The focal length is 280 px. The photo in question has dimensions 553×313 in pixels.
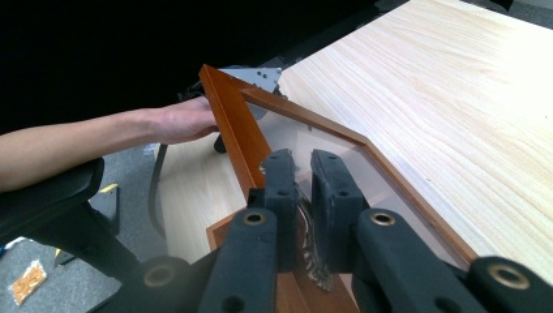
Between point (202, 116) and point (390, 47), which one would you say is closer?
point (202, 116)

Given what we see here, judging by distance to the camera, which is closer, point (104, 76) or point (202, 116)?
point (202, 116)

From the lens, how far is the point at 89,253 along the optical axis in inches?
18.76

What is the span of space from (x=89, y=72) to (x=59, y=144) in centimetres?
55.9

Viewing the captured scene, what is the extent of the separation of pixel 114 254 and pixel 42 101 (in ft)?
1.845

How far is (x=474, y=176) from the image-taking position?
0.997 ft

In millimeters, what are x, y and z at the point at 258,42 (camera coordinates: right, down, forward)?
(-60, -396, 986)

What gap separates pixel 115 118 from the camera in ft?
1.204

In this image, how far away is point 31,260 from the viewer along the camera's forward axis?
4.705 ft

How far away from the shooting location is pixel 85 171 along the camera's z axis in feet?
1.242

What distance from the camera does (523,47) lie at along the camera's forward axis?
15.17 inches

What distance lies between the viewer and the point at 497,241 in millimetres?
261

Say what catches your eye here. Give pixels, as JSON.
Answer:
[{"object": "glass-paned wooden lid", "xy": [230, 123]}]

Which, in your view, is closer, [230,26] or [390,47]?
[390,47]

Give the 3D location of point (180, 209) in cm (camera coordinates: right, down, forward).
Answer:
(-13.9, 7.7, 41.2)

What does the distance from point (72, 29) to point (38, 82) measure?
17.3 cm

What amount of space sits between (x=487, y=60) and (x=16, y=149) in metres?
0.635

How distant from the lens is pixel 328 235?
8.1 cm
